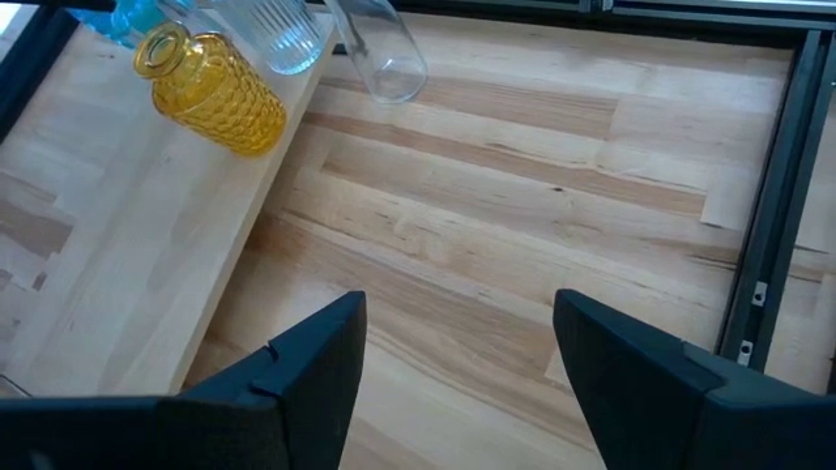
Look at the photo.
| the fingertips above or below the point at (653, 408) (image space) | above |
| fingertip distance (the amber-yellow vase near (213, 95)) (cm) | 27 |
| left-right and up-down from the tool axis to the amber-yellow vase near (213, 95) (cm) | left: 16; up: 4 |
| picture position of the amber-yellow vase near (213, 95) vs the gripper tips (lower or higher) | higher |
